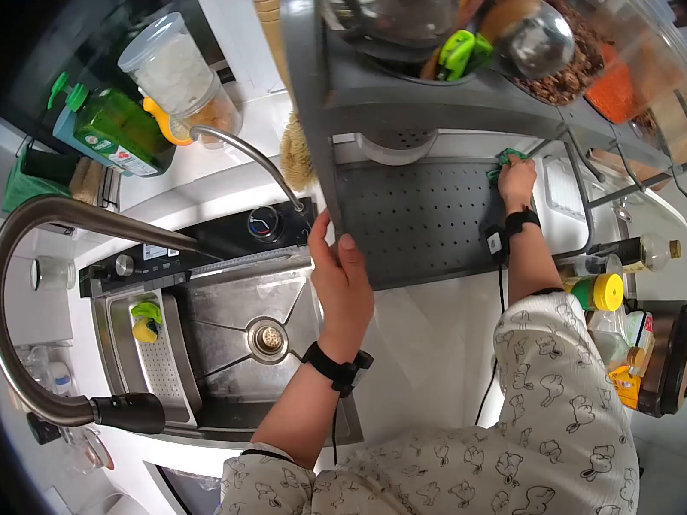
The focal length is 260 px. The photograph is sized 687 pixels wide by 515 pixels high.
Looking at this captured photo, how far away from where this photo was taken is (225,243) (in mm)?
1231

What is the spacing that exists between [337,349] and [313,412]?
3.24 inches

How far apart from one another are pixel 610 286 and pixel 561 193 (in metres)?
0.341

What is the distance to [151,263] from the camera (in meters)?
0.415

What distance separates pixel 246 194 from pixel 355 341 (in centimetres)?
32.2

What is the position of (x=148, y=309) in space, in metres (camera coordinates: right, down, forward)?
(-0.536, 0.132, 0.558)

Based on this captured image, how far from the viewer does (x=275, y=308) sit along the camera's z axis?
0.636m

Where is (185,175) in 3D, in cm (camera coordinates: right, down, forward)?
(-27.2, -13.9, 37.4)

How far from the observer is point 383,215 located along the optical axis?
1.425 feet

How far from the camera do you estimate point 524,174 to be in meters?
0.348

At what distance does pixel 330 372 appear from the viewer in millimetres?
271

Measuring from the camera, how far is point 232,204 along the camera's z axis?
0.448 m

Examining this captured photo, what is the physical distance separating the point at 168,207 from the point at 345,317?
43.7cm

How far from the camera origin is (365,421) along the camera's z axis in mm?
407

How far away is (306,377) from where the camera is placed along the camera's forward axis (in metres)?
0.270

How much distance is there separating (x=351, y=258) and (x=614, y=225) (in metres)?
0.765

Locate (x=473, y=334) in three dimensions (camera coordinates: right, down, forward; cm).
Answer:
(23.8, 14.2, 42.9)

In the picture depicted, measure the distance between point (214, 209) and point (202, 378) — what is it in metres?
0.492
